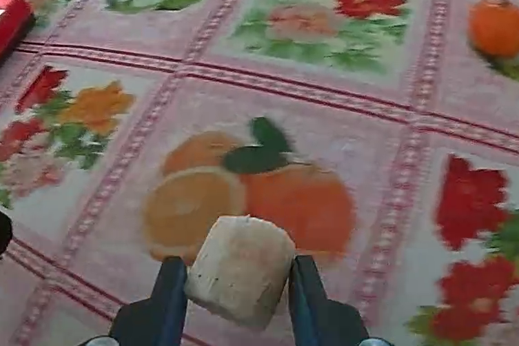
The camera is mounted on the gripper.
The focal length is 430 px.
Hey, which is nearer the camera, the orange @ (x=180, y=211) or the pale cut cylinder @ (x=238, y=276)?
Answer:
The pale cut cylinder.
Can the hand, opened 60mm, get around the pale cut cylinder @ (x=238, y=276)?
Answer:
Yep.
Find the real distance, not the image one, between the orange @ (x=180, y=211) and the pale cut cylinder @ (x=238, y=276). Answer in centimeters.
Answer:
7.2cm.
